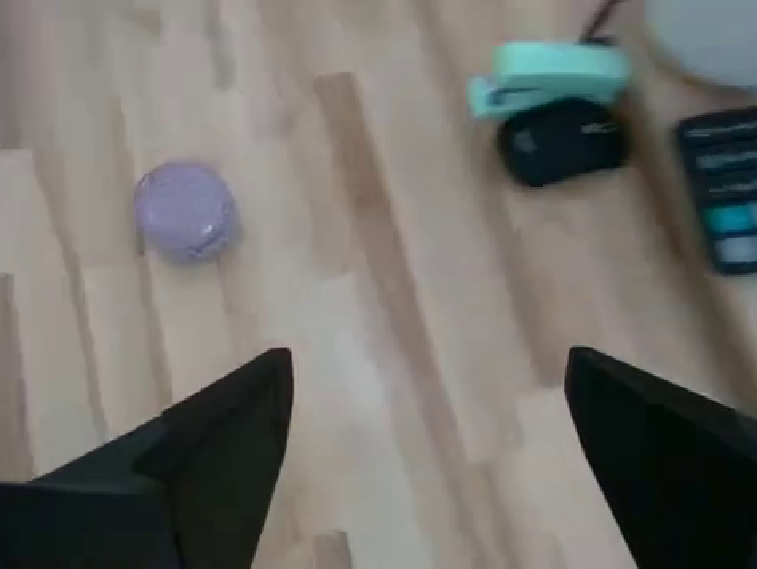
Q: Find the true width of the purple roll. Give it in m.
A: The purple roll: about 0.061 m.
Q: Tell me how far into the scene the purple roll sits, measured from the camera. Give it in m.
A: 0.334 m.
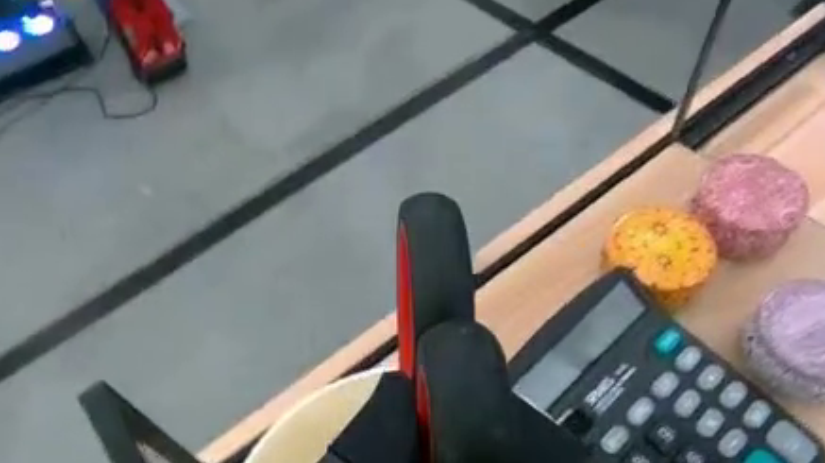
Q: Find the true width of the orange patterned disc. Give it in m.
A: The orange patterned disc: about 0.065 m.
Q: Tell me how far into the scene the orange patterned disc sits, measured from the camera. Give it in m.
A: 0.388 m.
